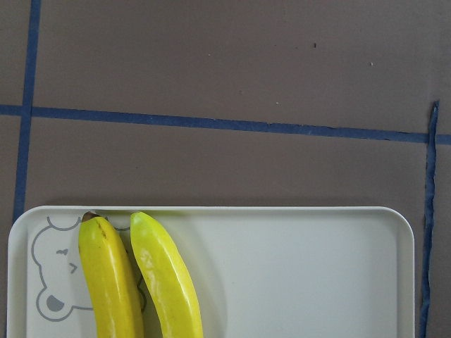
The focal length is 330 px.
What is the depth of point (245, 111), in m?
0.325
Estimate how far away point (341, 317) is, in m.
0.320
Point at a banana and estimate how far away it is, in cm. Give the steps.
Pixel: (163, 269)
Opposite edges: (146, 283), (186, 268)
Span in pixels = √((186 - 146)² + (283 - 268)²) = 43 px
Actual span ≈ 3.7 cm
Depth = focal length × actual span / span in pixels = 330 × 3.7 / 43 = 28.4 cm
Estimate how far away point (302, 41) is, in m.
0.329
